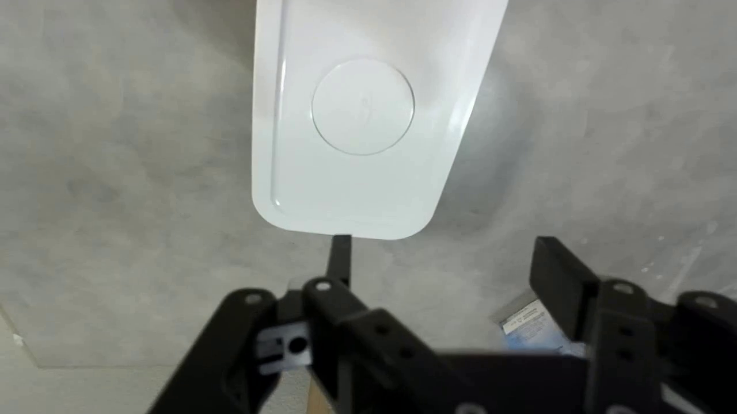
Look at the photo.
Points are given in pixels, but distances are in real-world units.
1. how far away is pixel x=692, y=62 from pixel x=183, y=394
45.9 cm.
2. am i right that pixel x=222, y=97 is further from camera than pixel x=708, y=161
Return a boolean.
False
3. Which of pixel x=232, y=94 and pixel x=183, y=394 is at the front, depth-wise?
Pixel x=183, y=394.
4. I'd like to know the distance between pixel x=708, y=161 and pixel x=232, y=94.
47.3 cm.
